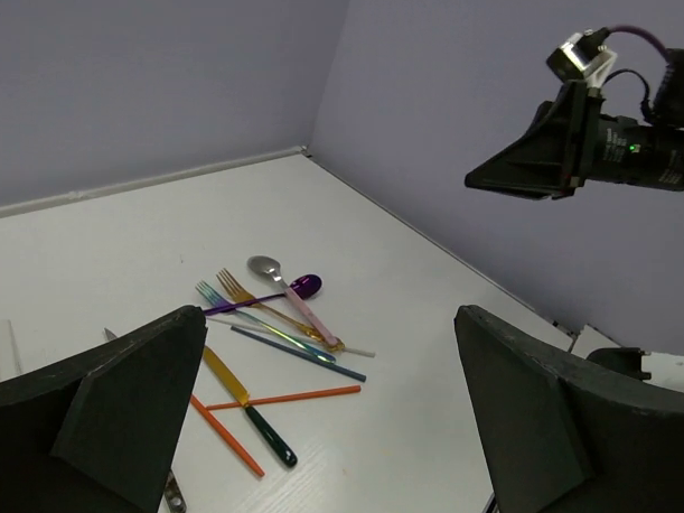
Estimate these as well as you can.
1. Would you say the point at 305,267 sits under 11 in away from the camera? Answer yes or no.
no
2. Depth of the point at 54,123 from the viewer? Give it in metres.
It's roughly 0.623 m from the lens.
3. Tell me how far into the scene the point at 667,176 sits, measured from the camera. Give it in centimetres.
Roughly 40.0 cm.
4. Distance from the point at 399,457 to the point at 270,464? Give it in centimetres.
Around 14.8 cm.
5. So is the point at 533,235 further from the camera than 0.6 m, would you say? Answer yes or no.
yes
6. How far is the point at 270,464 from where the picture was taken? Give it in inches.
About 17.4 in from the camera.
